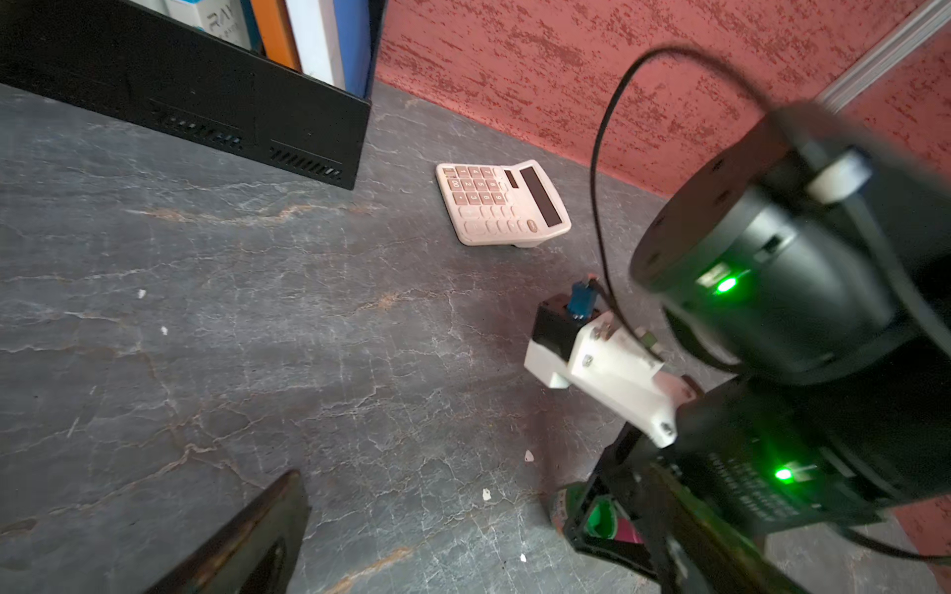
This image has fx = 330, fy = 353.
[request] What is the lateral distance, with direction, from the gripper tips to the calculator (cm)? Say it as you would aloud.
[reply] four centimetres to the right
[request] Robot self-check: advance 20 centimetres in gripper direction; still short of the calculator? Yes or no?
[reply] yes
